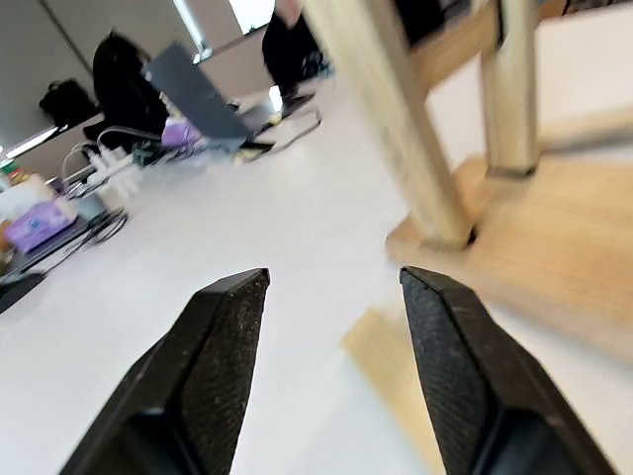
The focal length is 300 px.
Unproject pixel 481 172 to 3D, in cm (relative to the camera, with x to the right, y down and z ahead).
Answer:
(14.3, -7.6, 27.4)

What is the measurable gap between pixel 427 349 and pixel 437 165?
132 millimetres

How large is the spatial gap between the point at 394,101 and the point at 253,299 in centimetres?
12.9

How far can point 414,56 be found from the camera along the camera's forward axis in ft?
0.531

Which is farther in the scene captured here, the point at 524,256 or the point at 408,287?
the point at 524,256

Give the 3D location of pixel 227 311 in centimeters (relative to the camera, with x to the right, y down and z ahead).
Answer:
(-2.3, 1.3, 7.0)

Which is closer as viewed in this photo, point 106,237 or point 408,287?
point 408,287

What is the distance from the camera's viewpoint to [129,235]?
578mm

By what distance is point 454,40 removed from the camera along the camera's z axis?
6.98 inches

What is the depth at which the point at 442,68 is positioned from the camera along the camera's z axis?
0.176m

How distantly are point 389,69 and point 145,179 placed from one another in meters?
0.934

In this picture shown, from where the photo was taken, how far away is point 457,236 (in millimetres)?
204

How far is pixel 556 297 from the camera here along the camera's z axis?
167 mm

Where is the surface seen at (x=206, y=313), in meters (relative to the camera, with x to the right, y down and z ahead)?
(-0.027, 0.013, 0.067)

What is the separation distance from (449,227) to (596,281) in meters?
0.082

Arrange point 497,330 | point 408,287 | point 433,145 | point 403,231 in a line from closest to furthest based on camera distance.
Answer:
point 497,330, point 408,287, point 433,145, point 403,231

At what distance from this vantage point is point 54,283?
1.700 feet

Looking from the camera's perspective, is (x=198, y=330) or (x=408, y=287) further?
(x=408, y=287)

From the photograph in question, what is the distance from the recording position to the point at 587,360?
0.155 metres

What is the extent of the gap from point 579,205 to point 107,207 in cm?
93.1

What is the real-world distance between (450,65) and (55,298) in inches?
23.74

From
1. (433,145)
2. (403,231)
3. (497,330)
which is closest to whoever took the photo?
(497,330)

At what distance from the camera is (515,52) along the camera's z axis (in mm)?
200
